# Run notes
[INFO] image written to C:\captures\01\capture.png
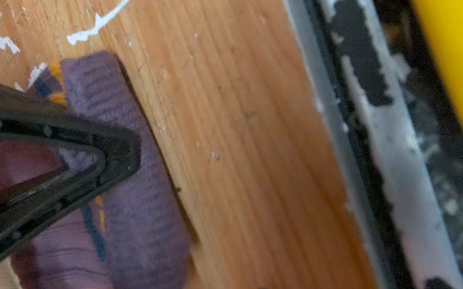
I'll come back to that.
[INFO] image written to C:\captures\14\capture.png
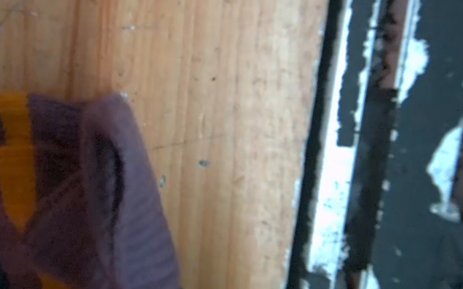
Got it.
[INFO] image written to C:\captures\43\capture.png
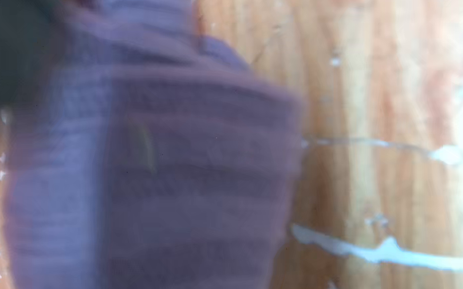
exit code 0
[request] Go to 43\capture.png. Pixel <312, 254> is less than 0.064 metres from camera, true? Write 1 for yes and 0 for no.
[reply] 0
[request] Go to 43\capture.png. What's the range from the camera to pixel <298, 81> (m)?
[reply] 0.087 metres.
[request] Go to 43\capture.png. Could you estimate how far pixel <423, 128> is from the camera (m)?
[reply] Maybe 0.080 metres.
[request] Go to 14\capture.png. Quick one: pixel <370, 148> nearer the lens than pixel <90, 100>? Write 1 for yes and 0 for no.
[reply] 0
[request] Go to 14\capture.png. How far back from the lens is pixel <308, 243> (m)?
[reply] Around 0.112 metres.
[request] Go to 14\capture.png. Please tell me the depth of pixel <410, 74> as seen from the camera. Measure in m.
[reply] Somewhere near 0.108 metres.
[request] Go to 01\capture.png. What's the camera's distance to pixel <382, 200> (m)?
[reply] Approximately 0.106 metres.
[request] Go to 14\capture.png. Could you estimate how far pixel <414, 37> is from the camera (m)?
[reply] 0.106 metres.
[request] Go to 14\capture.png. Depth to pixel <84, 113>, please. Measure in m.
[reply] Close to 0.083 metres.
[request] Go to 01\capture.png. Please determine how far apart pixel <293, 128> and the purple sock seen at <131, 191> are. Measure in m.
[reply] Best guess: 0.059 metres.
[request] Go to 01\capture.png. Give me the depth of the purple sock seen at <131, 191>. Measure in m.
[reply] I'd say 0.118 metres.
